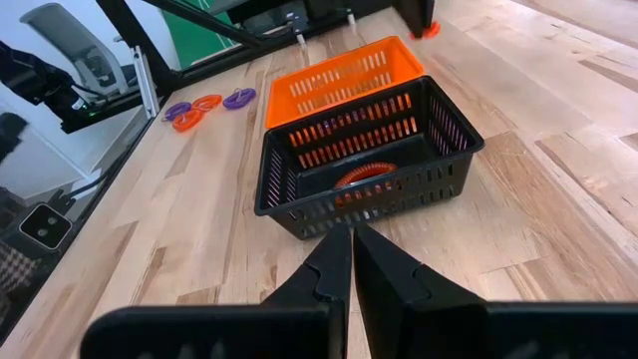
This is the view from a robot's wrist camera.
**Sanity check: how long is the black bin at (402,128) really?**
Around 6.1 inches, longest side.

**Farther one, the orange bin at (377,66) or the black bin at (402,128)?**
The orange bin is further.

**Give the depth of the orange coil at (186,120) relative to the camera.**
Roughly 21.1 inches from the viewpoint.

